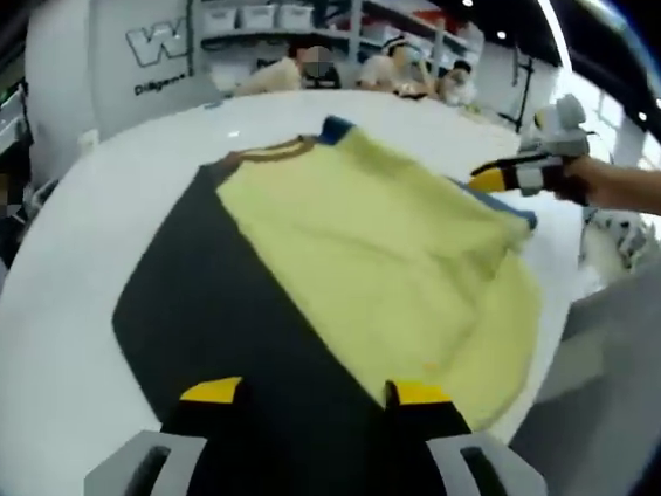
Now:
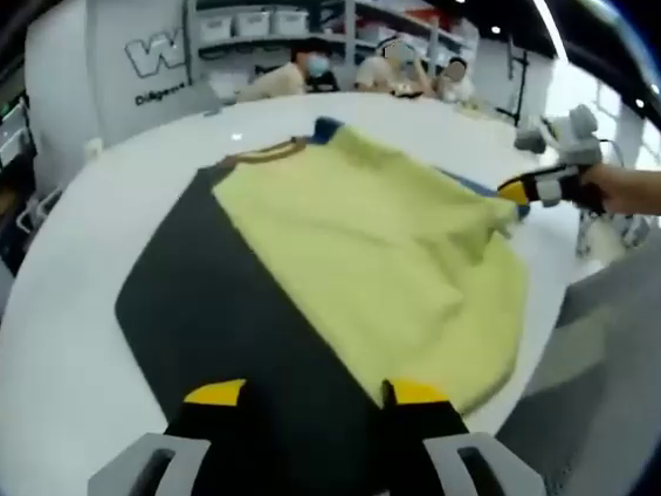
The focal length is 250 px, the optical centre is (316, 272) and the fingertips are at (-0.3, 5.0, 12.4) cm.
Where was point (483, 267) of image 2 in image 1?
[496, 283]
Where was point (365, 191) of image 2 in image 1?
[378, 198]
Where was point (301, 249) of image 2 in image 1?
[313, 259]
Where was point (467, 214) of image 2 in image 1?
[481, 230]
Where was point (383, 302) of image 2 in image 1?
[397, 319]
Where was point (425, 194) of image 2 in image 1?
[440, 207]
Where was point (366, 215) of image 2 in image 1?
[380, 225]
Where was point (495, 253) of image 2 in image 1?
[508, 270]
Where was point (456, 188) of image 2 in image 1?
[471, 202]
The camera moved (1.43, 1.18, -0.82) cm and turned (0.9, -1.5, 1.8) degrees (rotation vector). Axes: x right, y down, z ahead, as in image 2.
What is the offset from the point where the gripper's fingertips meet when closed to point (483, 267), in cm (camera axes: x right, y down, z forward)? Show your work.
Match in image 1: (496, 283)
Lens distortion: too large to triangulate
Depth by eye ≈ 18.0 cm
Right of the camera ≈ 14.5 cm
Down from the camera ≈ -0.4 cm
From the fingertips = (right, down, depth) − fingertips = (14.5, -0.4, 18.0) − (-0.3, 5.0, 12.4) = (14.8, -5.4, 5.6) cm
Between the fingers? no
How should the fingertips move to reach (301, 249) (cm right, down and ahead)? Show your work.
Match in image 1: (313, 259)
Lens distortion: small
Corrected for the turn = (313, 259) rotated by (-0.9, 1.5, -1.8) degrees = (319, 263)
Disparity in x = 319 − 301 = 18 px
Pixels from centre = 319 − 316 = 3 px
Depth = (focal length × move right − pixels from centre × move ahead) / disparity = (250 × 1.43 − 3 × (-0.82)) / 18 = (357.5 − (-2.46)) / 18 = 359.96 / 18 = 20.0 cm
Right of the camera = (x − centre x) × depth / focal length = (301 − 316) × 20.0 / 250 = -1.2 cm
Down from the camera = (y − centre y) × depth / focal length = (249 − 272) × 20.0 / 250 = -1.8 cm
From the fingertips = (right, down, depth) − fingertips = (-1.2, -1.8, 20.0) − (-0.3, 5.0, 12.4) = (-0.9, -6.8, 7.6) cm
Between the fingers? no
